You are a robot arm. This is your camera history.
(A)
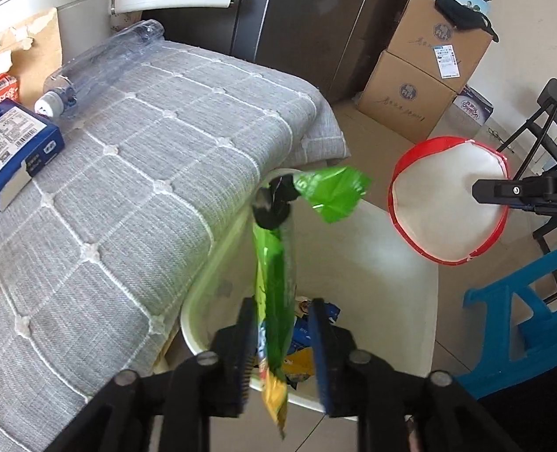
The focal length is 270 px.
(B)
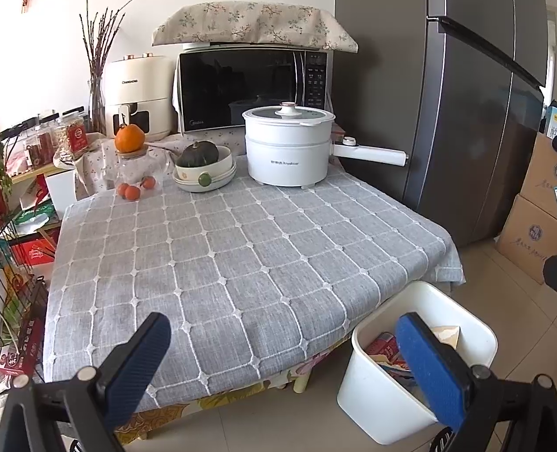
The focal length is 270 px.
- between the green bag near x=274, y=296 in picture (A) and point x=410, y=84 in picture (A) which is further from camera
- point x=410, y=84 in picture (A)
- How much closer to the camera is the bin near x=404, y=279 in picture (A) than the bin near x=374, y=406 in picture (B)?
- 5.3 centimeters
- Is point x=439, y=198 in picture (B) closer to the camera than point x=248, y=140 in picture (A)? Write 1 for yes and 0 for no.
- 0
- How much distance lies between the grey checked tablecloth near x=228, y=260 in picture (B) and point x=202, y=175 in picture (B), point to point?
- about 24.1 centimeters
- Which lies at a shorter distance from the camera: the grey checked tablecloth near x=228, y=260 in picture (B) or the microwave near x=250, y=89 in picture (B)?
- the grey checked tablecloth
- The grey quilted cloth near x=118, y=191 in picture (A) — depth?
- about 17.4 centimeters
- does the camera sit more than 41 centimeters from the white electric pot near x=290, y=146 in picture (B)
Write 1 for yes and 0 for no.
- 1
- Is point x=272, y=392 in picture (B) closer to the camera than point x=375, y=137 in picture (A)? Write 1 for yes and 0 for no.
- 1
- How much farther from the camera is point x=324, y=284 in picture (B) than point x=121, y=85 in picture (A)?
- 13.5 centimeters
